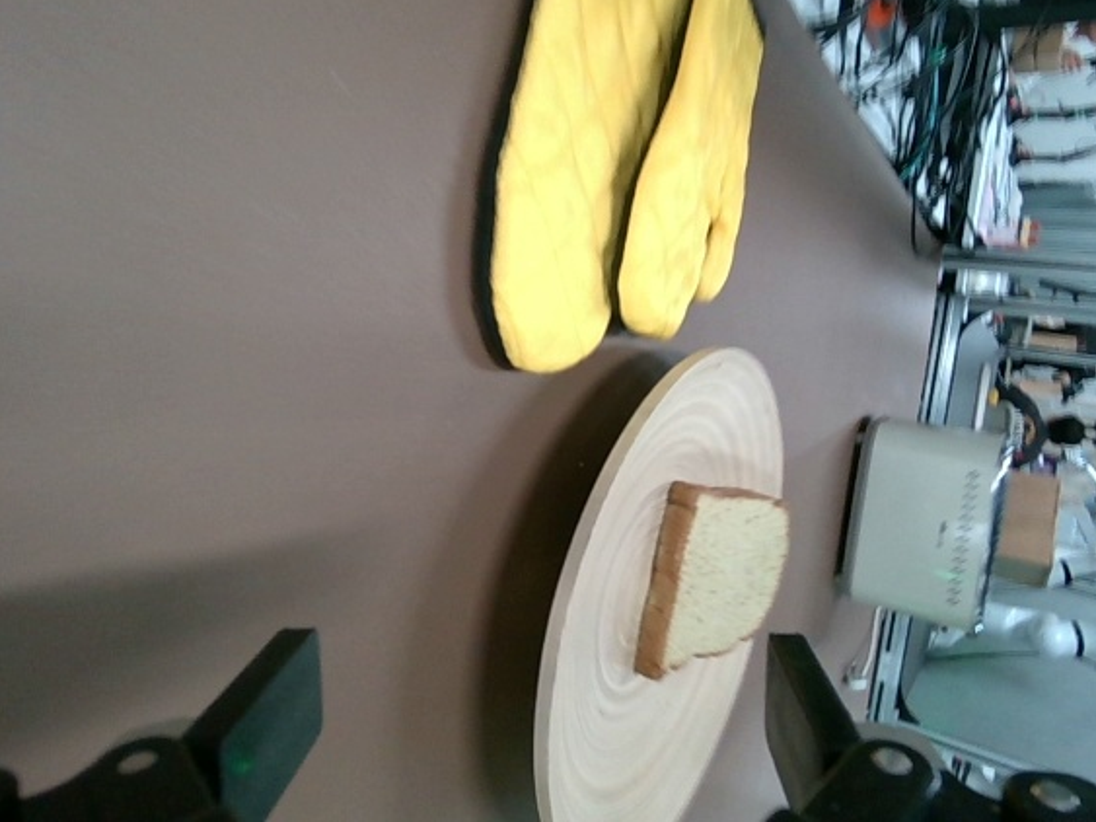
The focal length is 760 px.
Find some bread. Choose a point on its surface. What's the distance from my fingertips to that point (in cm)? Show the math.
Where the fingertips would meet: at (546, 648), depth: about 16.4 cm
Bread: at (719, 558), depth: about 43.4 cm
Ahead = object depth - fingertip depth = 43.4 - 16.4 = 27.0 cm
Right of the fingertips: about 8.2 cm
Down from the fingertips: about 5.0 cm
Total distance = sqrt(ahead^2 + right^2 + down^2) = sqrt(27.0^2 + 8.2^2 + 5.0^2) = 28.7 cm
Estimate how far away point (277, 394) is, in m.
0.22
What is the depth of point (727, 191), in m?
0.41
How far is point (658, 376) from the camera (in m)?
0.45
